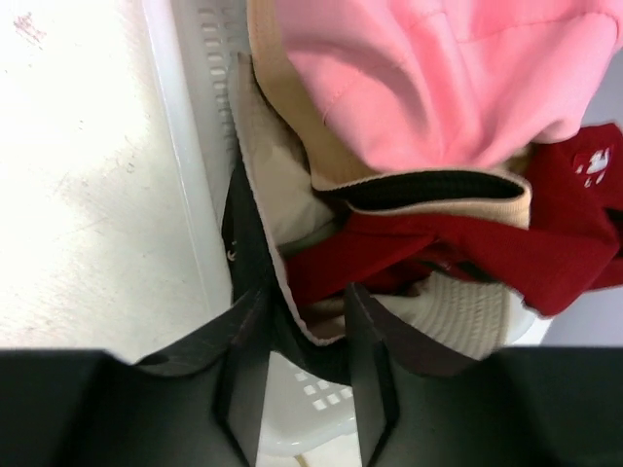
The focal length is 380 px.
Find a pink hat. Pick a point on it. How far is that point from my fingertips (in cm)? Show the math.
Where the fingertips would meet: at (302, 280), depth ≈ 14.9 cm
Pink hat: at (424, 83), depth ≈ 17.4 cm
Ahead = object depth - fingertip depth = 17.4 - 14.9 = 2.5 cm
Right of the fingertips ≈ 5.5 cm
Down from the fingertips ≈ -8.7 cm
Total distance = sqrt(ahead^2 + right^2 + down^2) = sqrt(2.5^2 + 5.5^2 + (-8.7)^2) = 10.6 cm
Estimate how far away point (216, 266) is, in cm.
19.3
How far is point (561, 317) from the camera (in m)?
0.56
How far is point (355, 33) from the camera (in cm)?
15.5
